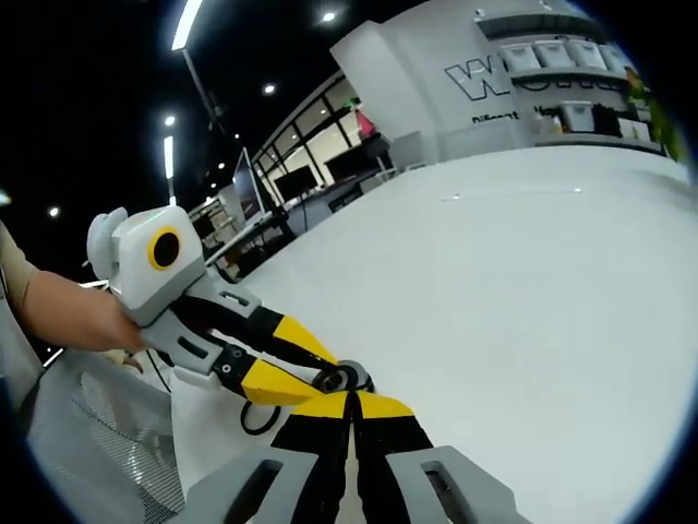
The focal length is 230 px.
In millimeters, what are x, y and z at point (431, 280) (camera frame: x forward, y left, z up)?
(218, -78, -4)

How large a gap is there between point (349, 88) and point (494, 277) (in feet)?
11.393

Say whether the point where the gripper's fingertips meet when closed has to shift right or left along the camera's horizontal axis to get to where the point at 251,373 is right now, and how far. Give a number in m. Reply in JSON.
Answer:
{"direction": "left", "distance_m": 0.062}

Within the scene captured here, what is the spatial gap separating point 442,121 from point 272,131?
3120mm

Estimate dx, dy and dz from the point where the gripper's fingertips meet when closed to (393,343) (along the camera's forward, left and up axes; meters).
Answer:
(0.046, -0.028, 0.009)

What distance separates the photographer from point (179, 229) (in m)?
0.122

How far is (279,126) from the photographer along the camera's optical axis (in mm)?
3299

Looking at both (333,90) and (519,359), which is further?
(333,90)

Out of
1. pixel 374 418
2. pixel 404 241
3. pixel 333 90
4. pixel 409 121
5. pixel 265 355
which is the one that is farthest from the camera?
pixel 333 90

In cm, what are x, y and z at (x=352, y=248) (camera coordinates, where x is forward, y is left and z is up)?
(39.3, -0.2, 4.7)

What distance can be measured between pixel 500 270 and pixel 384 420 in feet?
0.572

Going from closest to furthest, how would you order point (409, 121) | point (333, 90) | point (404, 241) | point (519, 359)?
1. point (519, 359)
2. point (404, 241)
3. point (409, 121)
4. point (333, 90)

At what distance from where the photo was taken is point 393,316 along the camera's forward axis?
7.86 inches

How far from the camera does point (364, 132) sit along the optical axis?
210.3 cm

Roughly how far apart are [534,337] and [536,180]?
0.386 meters

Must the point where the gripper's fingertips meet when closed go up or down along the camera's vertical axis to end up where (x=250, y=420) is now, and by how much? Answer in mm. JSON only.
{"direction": "down", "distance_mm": 60}

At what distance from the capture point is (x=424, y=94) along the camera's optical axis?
1553mm

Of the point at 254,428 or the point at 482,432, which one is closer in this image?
the point at 482,432

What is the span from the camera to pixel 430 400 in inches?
4.61

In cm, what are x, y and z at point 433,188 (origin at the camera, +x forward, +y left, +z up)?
(52.8, -20.6, 22.1)

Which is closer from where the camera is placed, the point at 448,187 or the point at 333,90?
the point at 448,187

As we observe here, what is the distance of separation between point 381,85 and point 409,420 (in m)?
2.574

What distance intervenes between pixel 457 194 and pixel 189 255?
1.474 ft

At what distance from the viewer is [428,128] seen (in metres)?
1.757

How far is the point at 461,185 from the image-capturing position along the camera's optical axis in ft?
1.510

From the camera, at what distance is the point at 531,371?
0.095m

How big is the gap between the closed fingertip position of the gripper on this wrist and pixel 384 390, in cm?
2.5
